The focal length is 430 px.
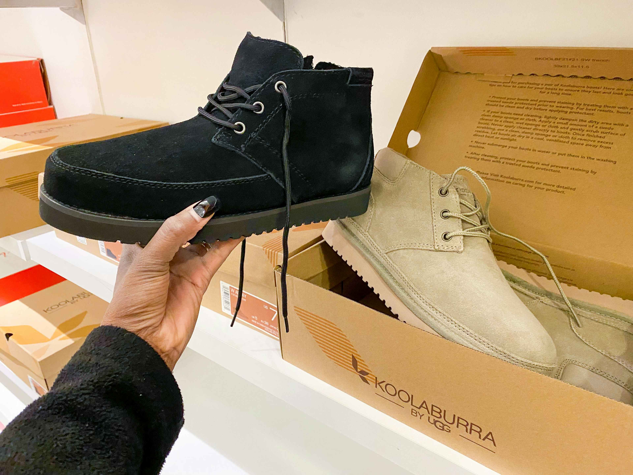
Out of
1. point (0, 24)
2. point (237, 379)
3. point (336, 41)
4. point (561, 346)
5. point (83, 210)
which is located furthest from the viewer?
point (0, 24)

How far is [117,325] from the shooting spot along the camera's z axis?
0.40 meters

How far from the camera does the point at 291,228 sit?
0.64 metres

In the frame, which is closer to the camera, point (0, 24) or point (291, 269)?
point (291, 269)

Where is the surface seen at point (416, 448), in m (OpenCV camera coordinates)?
(0.10, 0.22, 0.44)

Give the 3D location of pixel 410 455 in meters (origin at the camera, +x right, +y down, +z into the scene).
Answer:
(0.10, 0.22, 0.44)

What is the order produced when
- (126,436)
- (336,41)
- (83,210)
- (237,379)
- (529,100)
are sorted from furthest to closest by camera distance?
(237,379) → (336,41) → (529,100) → (83,210) → (126,436)

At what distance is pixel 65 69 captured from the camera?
4.53 ft

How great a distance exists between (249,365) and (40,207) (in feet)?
1.01

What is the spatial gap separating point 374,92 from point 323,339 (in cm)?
51

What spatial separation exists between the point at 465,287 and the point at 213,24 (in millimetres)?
813

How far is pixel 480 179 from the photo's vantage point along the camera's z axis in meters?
0.51

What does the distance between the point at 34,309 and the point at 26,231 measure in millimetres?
241

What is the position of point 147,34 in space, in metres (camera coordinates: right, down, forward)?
(-0.44, -0.53, 1.11)

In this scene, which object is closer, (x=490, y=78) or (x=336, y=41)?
(x=490, y=78)

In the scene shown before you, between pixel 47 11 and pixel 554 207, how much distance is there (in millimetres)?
1539

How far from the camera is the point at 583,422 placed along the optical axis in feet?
1.08

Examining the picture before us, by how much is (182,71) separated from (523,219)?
0.88 m

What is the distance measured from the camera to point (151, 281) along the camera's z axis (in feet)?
1.41

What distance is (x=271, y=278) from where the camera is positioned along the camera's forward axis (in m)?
0.57

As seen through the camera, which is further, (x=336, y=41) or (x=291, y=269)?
(x=336, y=41)

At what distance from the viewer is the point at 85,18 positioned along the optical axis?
4.12 ft

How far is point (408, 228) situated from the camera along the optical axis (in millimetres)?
520
